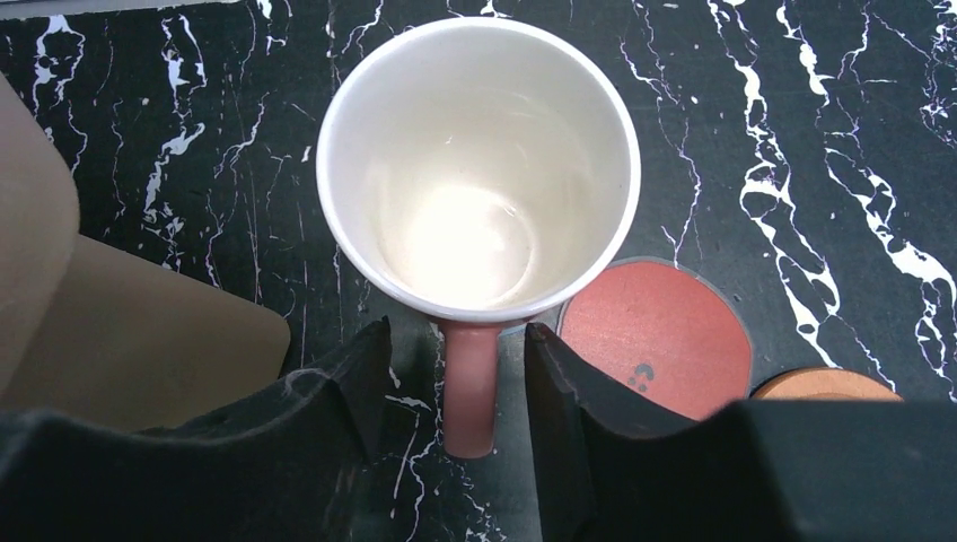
Measured against the claw, the orange coaster at x=835, y=384 lies right.
The arm's lateral step to align the jaws with the pink cup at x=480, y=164 is 0.009 metres to the right.
To reach the red coaster at x=649, y=324, the hand has to go right.
The red coaster at x=649, y=324 is at a depth of 0.219 metres.
